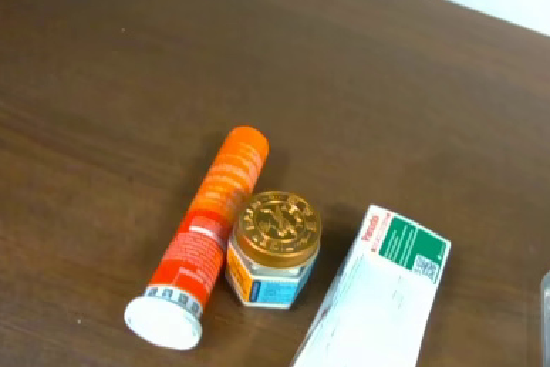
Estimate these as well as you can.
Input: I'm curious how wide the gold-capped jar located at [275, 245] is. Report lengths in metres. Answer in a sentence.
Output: The true width of the gold-capped jar located at [275, 245] is 0.038 m.
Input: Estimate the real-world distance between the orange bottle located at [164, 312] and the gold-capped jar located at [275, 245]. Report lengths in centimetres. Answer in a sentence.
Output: As the crow flies, the orange bottle located at [164, 312] to the gold-capped jar located at [275, 245] is 5.5 cm.
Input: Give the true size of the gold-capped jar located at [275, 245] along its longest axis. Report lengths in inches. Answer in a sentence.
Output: Based on the photo, the length of the gold-capped jar located at [275, 245] is estimated at 2.3 in.
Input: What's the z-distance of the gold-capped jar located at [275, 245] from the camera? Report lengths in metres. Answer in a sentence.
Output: The range from the camera to the gold-capped jar located at [275, 245] is 0.204 m.
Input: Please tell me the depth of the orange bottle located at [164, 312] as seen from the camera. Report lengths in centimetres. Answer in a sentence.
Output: From the lens, the orange bottle located at [164, 312] is about 19.7 cm away.
